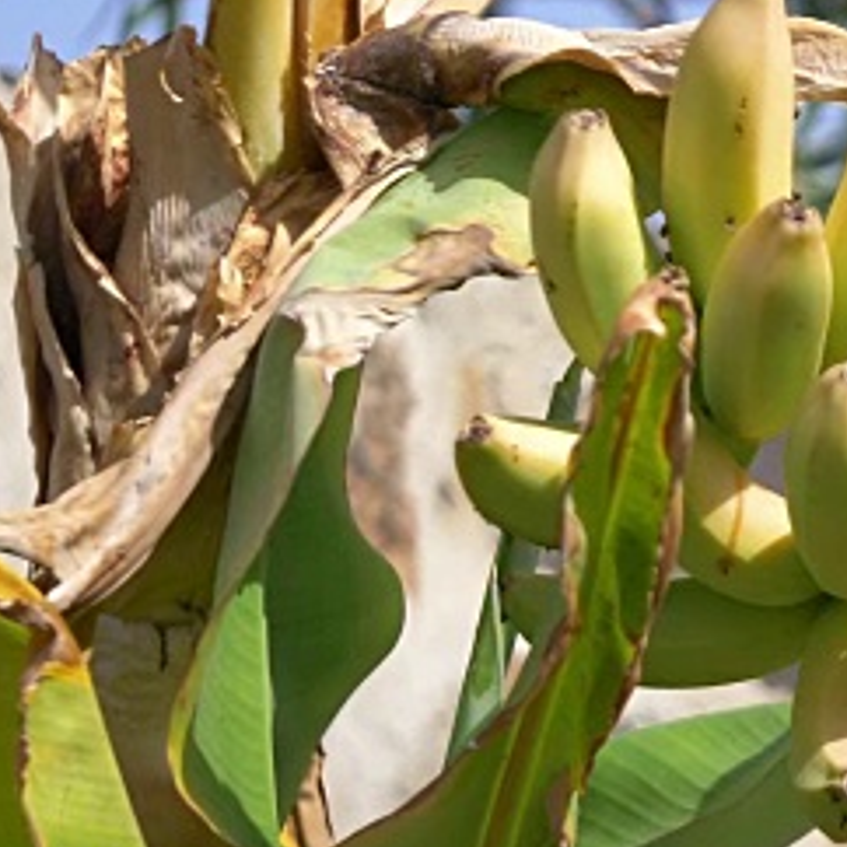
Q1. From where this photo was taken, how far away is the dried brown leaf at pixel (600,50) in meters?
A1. 1.48 m

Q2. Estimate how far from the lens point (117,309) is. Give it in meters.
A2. 1.50 m

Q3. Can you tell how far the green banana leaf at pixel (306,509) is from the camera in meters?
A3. 1.46 m

